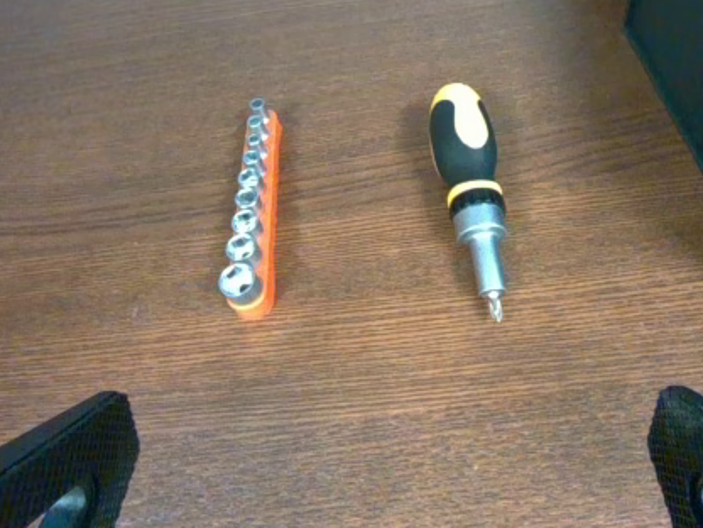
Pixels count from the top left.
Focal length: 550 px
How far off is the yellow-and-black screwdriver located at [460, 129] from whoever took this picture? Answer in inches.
9.8in
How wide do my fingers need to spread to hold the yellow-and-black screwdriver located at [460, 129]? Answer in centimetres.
2.2cm
